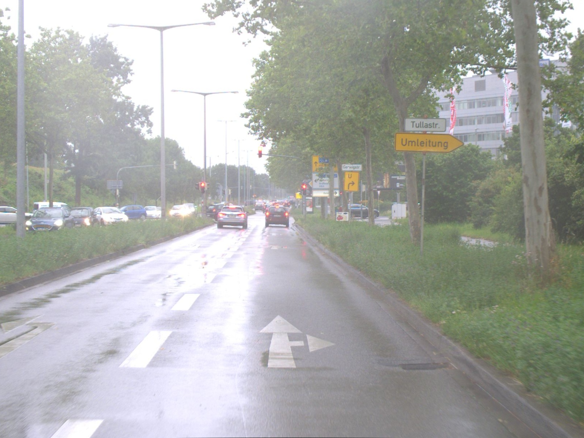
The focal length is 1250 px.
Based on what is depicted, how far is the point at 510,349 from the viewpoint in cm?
1019

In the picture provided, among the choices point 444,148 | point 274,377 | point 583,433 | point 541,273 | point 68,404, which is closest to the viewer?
point 583,433

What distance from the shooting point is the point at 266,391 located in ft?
33.3

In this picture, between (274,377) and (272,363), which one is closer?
(274,377)

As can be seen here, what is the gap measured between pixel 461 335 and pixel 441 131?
10319 millimetres

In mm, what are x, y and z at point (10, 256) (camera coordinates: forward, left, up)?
(22327, 5046, -669)

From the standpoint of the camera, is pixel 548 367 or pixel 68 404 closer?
pixel 548 367

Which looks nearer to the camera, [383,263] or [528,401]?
[528,401]

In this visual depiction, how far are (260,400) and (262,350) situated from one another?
3508 millimetres

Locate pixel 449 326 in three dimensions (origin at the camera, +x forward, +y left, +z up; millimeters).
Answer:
(14071, -1765, -1196)

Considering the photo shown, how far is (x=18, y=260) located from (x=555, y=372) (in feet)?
47.8

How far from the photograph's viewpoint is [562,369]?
332 inches

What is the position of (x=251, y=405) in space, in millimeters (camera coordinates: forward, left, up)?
(9278, 300, -1375)

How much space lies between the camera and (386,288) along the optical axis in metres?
21.0

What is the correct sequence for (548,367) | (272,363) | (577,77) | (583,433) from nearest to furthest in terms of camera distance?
1. (583,433)
2. (548,367)
3. (577,77)
4. (272,363)

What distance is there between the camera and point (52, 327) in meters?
14.9

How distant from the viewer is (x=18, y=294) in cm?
2018

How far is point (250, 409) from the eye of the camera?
9.20 m

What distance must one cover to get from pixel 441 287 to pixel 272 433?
9215 millimetres

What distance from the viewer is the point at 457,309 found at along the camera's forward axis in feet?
46.7

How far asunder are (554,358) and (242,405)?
228 cm

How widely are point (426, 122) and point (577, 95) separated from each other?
12.3 metres

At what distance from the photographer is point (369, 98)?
124 feet
